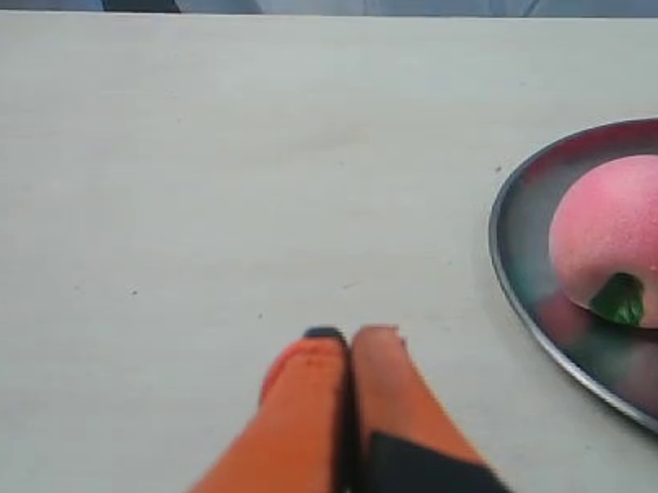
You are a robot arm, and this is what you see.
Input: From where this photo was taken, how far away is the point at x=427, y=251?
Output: 42.0 centimetres
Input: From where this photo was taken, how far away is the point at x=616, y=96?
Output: 54.8 centimetres
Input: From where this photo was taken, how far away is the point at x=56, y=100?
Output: 56.5 centimetres
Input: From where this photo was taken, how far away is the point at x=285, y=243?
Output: 42.8 centimetres
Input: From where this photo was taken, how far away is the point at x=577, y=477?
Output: 31.3 centimetres
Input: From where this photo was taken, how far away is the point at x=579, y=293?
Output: 36.7 centimetres
